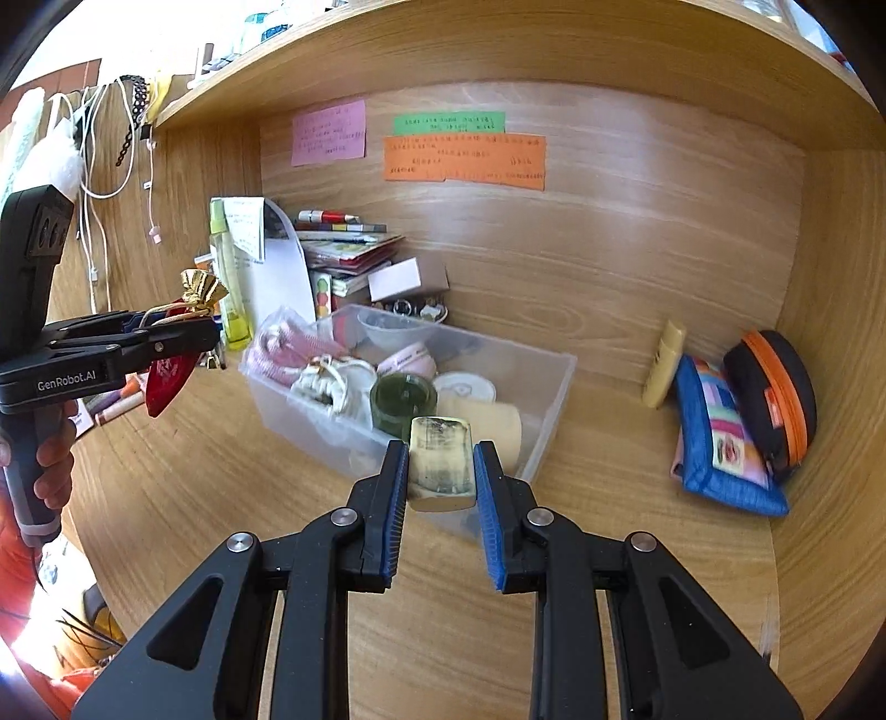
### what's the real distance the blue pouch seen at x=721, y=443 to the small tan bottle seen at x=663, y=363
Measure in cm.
12.6 cm

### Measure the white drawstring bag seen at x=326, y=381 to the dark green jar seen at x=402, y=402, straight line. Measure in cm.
7.9 cm

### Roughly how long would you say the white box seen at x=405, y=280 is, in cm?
9.8 cm

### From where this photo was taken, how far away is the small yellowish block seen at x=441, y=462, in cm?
11.9 cm

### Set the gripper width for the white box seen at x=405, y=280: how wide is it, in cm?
4.2 cm

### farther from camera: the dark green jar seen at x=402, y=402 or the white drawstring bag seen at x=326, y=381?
the white drawstring bag

